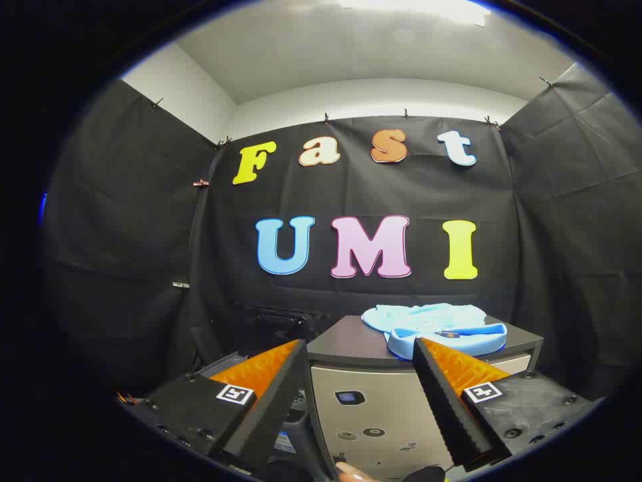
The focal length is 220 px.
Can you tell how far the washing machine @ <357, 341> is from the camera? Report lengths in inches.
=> It's 13.3 in away.
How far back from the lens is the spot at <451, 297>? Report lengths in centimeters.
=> That's 75.5 cm.
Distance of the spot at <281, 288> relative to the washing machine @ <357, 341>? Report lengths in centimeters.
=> Straight line: 69.6 cm.
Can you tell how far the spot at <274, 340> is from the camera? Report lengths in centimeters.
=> I'd estimate 62.6 cm.
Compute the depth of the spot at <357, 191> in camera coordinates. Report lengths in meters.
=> It's 1.009 m away.
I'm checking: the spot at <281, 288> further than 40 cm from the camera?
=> yes
